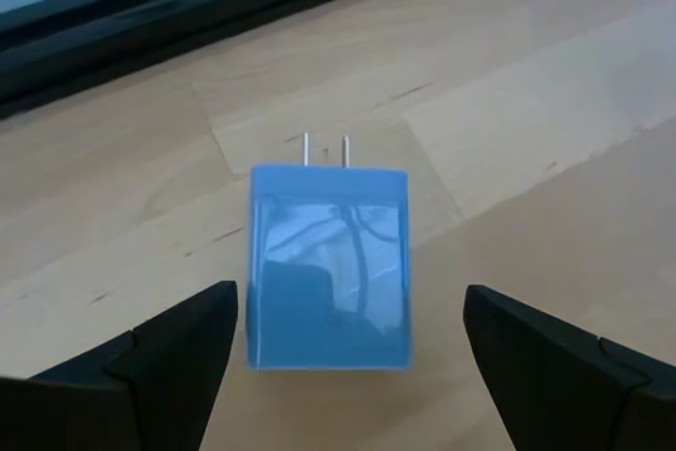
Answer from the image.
Query: Could you work out how far sideways the hand has to go to line up with the blue plastic plug block?
Result: left: 0.5 centimetres
Query: The blue plastic plug block relative to the end effector axis, up/down, as seen from the wrist camera?
Result: up: 1.0 centimetres
